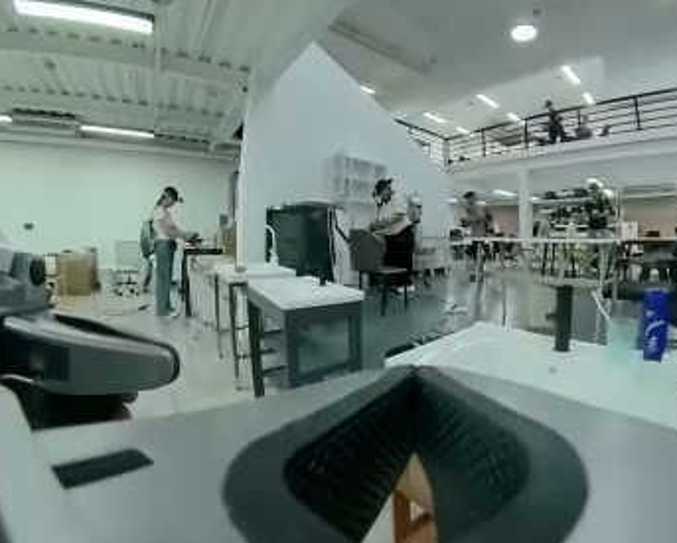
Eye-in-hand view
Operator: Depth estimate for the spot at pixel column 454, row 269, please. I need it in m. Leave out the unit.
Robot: 4.967
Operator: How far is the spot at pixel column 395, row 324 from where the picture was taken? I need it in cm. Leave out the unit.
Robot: 247.1
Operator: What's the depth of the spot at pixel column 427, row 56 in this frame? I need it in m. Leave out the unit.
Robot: 5.756
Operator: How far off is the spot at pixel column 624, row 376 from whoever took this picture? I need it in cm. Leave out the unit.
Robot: 44.2
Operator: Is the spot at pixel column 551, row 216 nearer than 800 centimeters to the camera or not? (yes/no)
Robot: Yes
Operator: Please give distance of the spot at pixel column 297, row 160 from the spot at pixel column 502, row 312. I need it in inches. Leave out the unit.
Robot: 110.3
